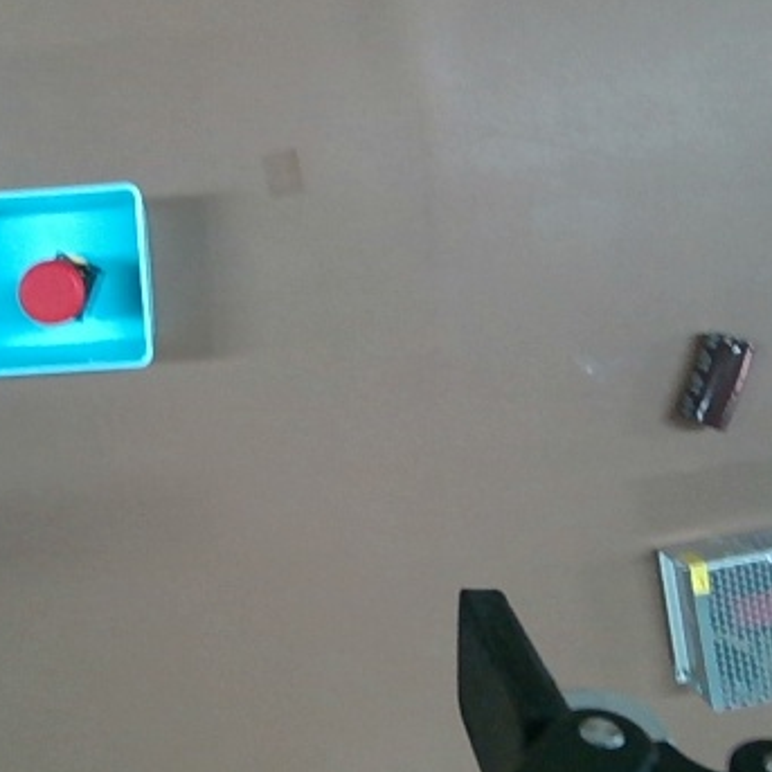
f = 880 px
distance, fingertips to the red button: 0.364 m
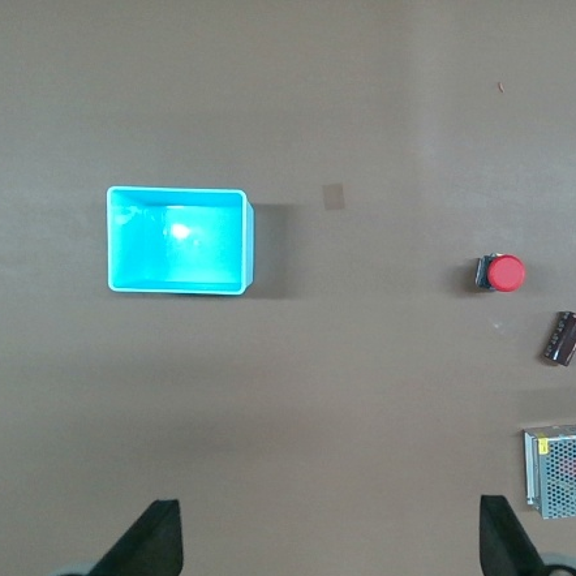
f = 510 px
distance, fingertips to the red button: 0.409 m
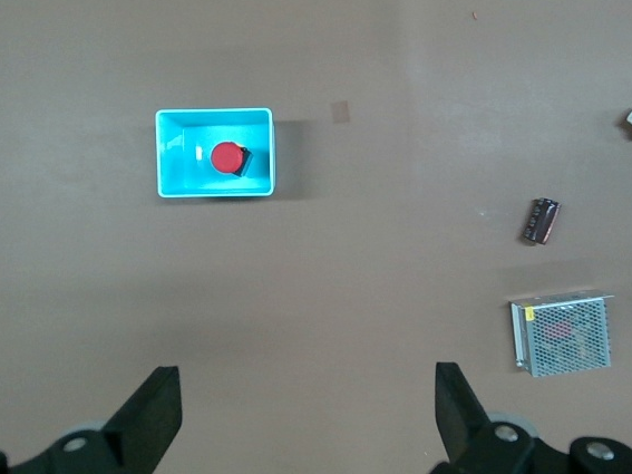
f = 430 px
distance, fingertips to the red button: 0.402 m
